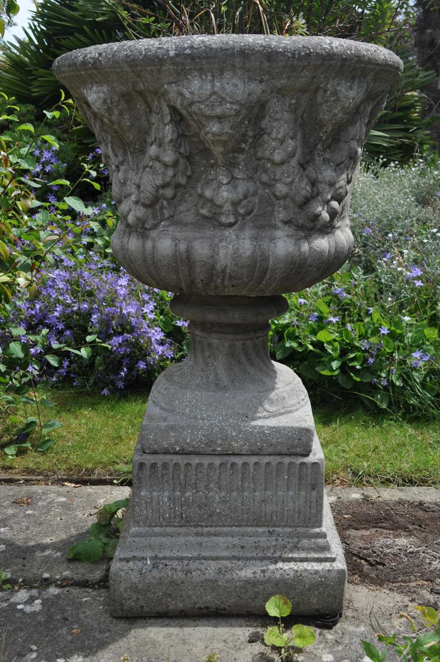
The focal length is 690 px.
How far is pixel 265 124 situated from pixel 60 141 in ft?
14.7

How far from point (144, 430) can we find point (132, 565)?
1.36 feet

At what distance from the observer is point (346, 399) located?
3.67 m

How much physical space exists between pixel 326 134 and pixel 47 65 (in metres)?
5.53

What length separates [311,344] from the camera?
3.69 m

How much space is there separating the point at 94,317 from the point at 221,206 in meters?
2.06

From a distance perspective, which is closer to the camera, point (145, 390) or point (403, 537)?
point (403, 537)

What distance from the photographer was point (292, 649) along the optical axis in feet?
6.44

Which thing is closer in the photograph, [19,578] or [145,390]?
[19,578]

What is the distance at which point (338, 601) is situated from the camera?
211 cm

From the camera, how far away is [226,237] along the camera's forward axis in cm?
192

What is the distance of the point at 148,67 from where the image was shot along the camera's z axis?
5.68ft

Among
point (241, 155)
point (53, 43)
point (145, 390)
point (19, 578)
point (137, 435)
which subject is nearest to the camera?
point (241, 155)

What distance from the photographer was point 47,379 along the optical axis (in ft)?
13.0

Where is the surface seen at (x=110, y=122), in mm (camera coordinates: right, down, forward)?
(-309, -588, 1944)

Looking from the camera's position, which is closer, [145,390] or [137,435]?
[137,435]

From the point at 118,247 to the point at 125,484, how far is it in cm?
119

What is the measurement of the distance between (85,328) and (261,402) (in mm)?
2029

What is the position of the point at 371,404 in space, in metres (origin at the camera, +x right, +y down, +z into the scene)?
(0.78, 0.38, 3.56)

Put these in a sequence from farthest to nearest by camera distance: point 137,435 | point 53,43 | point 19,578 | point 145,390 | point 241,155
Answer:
point 53,43, point 145,390, point 137,435, point 19,578, point 241,155

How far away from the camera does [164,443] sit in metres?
2.15

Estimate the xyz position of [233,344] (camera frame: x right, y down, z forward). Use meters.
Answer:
(0.04, 0.05, 2.29)

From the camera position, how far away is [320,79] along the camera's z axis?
5.84ft
